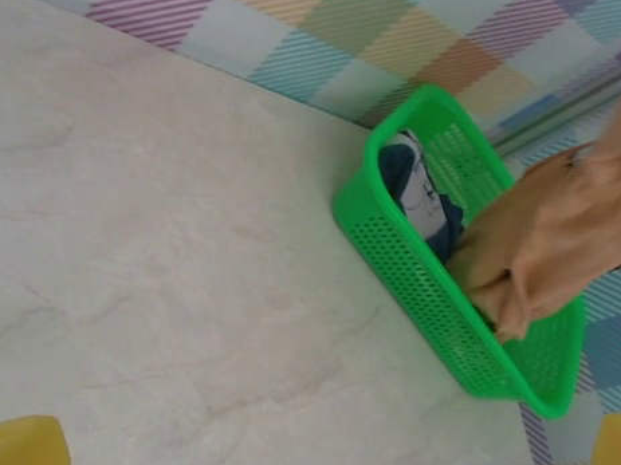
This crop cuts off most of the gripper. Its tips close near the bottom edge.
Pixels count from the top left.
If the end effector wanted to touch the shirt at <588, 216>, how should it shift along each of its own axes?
0.234 metres to the right, 0.110 metres down, 0.361 metres forward.
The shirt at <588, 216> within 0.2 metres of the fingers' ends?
No.
